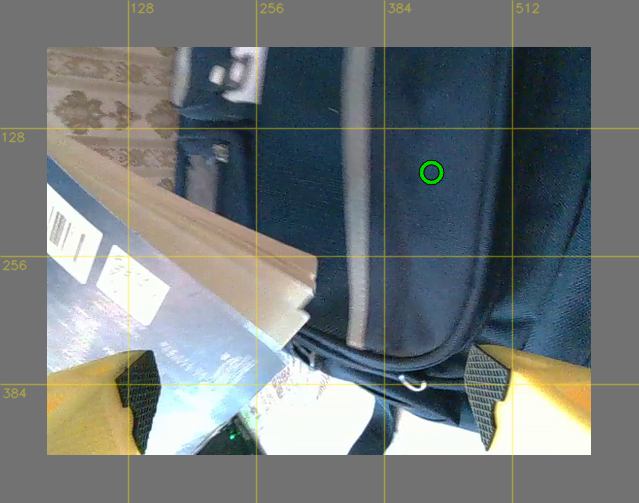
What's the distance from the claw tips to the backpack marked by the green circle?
about 10.0 cm

